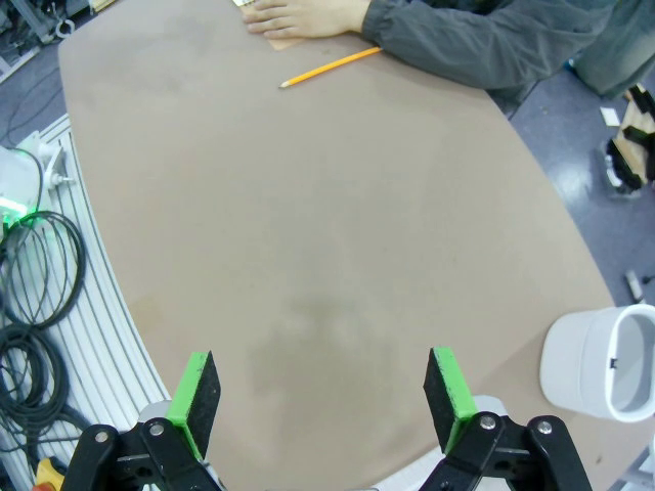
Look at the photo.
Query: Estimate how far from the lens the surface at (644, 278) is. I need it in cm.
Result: around 137.6 cm
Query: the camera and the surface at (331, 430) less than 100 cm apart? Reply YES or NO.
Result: YES
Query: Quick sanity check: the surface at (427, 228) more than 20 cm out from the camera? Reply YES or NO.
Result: YES
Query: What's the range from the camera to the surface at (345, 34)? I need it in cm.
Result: around 51.4 cm
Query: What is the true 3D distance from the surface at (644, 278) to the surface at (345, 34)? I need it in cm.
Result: around 184.2 cm
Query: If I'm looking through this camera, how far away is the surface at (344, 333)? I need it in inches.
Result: around 16.8 in
